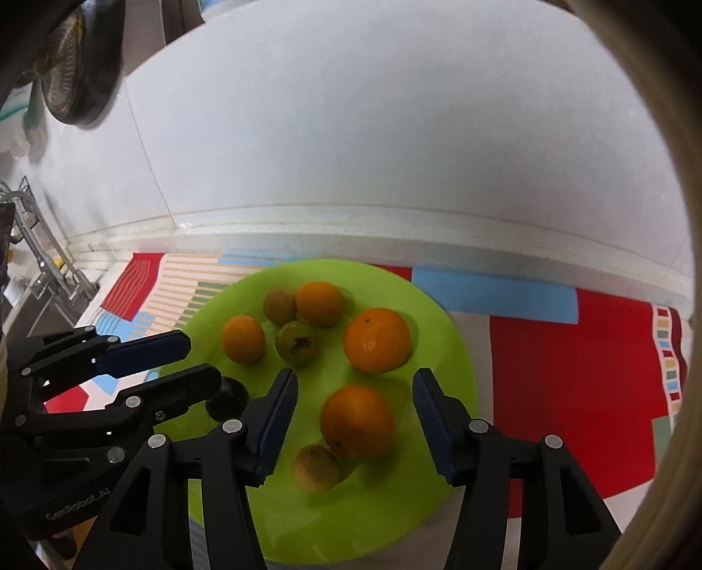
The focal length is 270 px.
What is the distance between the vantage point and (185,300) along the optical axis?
236 mm

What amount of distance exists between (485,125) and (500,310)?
0.456ft

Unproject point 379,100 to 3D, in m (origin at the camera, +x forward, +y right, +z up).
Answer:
(0.139, 0.016, 0.131)

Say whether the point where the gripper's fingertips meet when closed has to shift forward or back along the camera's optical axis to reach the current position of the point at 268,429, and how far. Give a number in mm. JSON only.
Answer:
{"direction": "back", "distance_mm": 51}

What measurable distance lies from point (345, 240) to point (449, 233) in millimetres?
84

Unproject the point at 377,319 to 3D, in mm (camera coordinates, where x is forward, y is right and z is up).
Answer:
(157, 13, -11)

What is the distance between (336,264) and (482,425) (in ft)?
0.56

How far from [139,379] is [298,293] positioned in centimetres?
17.1

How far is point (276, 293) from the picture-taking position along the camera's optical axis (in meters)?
0.19

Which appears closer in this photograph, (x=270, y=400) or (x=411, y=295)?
(x=270, y=400)

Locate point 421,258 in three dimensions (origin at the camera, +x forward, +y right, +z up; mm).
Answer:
(212, 54, 35)

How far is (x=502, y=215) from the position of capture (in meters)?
0.18

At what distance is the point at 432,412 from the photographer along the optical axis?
3.47 inches

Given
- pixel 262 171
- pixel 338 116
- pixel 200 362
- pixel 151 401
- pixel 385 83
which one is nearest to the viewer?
pixel 151 401

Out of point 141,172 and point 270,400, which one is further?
point 141,172

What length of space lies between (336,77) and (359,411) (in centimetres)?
20.0

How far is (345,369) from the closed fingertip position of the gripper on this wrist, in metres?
0.05

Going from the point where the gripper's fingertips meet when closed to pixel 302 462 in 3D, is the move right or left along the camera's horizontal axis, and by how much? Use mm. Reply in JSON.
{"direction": "left", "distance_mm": 28}

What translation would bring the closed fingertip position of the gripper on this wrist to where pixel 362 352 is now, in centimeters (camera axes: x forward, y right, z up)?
(2.6, 0.3, 0.7)

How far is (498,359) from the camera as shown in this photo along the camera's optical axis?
170 mm

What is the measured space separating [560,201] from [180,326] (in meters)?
0.34

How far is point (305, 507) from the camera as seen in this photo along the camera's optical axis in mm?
112

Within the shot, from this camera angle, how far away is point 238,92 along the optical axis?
0.14m

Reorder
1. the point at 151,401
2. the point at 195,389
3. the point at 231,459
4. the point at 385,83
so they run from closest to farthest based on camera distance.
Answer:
1. the point at 231,459
2. the point at 151,401
3. the point at 195,389
4. the point at 385,83

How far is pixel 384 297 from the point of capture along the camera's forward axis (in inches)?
7.71

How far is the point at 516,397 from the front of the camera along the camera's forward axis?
14.9cm

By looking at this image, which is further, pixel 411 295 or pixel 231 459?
pixel 411 295
